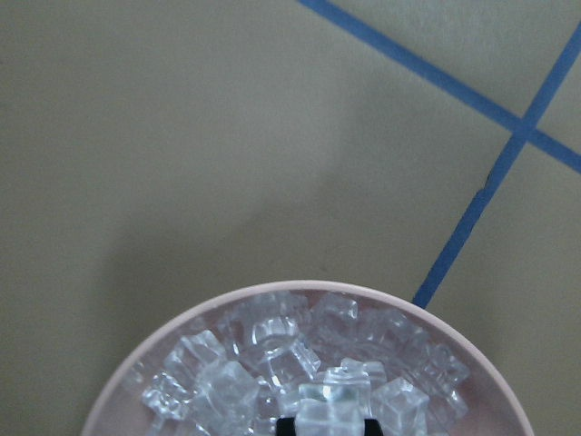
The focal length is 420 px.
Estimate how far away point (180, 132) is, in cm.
26.6
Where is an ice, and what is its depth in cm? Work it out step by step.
Location: (390, 397)
Edge pixels: (372, 406), (426, 406)
Span in the image = 426 − 372 = 54 px
Real span ≈ 2.6 cm
Depth = focal length × real span / span in the image = 420 × 2.6 / 54 = 20.2 cm
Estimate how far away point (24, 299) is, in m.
0.269
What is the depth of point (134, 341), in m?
0.269
